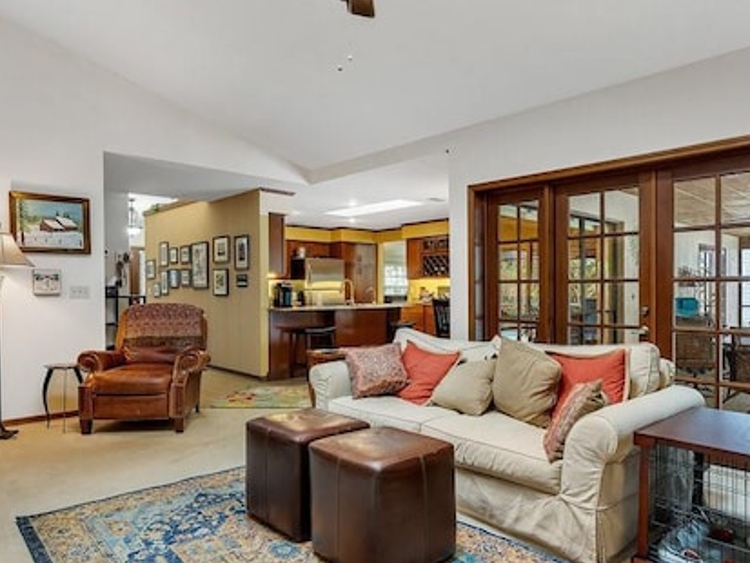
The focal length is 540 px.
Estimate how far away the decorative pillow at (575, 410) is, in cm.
233.4
